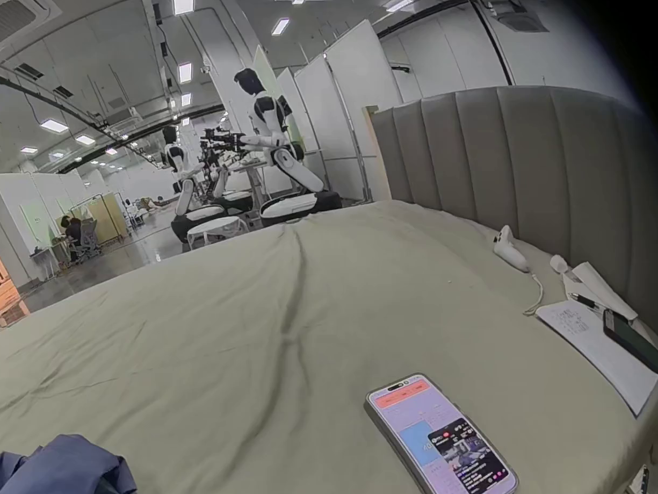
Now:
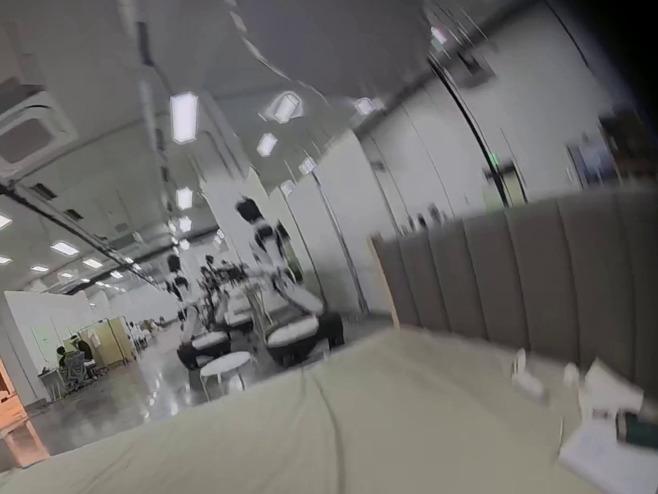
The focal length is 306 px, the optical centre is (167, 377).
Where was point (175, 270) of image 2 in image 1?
[171, 141]
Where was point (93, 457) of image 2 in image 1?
[72, 303]
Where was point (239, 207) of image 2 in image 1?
[240, 77]
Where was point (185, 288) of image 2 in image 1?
[181, 160]
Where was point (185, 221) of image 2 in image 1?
[185, 97]
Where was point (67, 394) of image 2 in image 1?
[60, 272]
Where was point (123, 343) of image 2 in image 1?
[117, 220]
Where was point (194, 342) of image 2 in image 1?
[189, 214]
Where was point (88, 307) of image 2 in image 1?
[82, 187]
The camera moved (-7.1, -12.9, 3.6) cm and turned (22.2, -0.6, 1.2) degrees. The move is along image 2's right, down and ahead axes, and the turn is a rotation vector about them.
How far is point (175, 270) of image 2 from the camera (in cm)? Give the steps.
In image 1: (171, 141)
Lens distortion: too large to triangulate
Depth by eye ≈ 399.7 cm
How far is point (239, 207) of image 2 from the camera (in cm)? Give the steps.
In image 1: (240, 77)
Lens distortion: too large to triangulate
Depth by eye ≈ 241.5 cm
